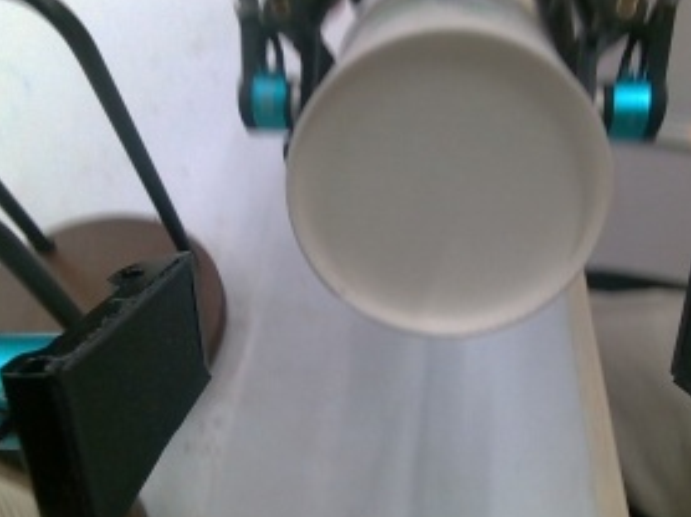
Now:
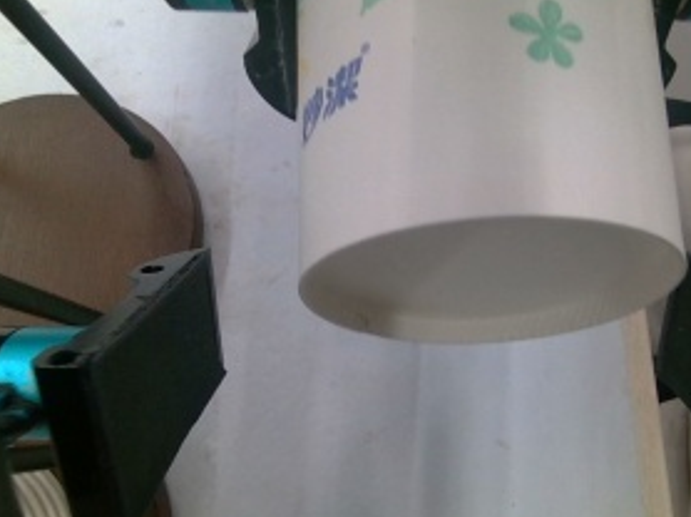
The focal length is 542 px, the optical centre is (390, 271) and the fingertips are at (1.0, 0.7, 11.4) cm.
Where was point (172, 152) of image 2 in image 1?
[211, 262]
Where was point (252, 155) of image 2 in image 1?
[273, 269]
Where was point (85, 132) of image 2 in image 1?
[145, 243]
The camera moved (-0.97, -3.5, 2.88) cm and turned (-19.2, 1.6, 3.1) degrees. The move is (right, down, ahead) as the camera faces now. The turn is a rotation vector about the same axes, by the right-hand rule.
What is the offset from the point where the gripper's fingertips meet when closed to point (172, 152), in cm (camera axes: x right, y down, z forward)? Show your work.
Match in image 1: (211, 262)
Lens distortion: small
Without the rotation = (211, 262) rotated by (19.2, -1.6, -3.1) degrees = (177, 82)
Disparity in y = 82 - 152 = -70 px
Pixels from centre = 82 - 271 = -189 px
Depth = (focal length * move down - pixels from centre * move ahead) / disparity = (542 * (-3.5) - (-189) * 2.88) / (-70) = (-1897 - (-544.32)) / (-70) = -1352.68 / (-70) = 19.3 cm
Right of the camera = (x - centre x) * depth / focal length = (172 - 390) * 19.3 / 542 = -7.8 cm
Down from the camera = (y - centre y) * depth / focal length = (152 - 271) * 19.3 / 542 = -4.2 cm
Offset = (right, down, depth) - fingertips = (-7.8, -4.2, 19.3) - (1.0, 0.7, 11.4) = (-8.8, -4.9, 7.9) cm
Is that point where the fingertips would close? no
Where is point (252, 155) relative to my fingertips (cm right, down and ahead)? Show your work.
Match in image 1: (273, 269)
Lens distortion: small
Without the rotation = (273, 269) rotated by (19.2, -1.6, -3.1) degrees = (245, 87)
Disparity in y = 87 - 155 = -68 px
Pixels from centre = 87 - 271 = -184 px
Depth = (focal length * move down - pixels from centre * move ahead) / disparity = (542 * (-3.5) - (-184) * 2.88) / (-68) = (-1897 - (-529.92)) / (-68) = -1367.08 / (-68) = 20.1 cm
Right of the camera = (x - centre x) * depth / focal length = (252 - 390) * 20.1 / 542 = -5.1 cm
Down from the camera = (y - centre y) * depth / focal length = (155 - 271) * 20.1 / 542 = -4.3 cm
Offset = (right, down, depth) - fingertips = (-5.1, -4.3, 20.1) - (1.0, 0.7, 11.4) = (-6.1, -5.0, 8.7) cm
Is that point where the fingertips would close? no
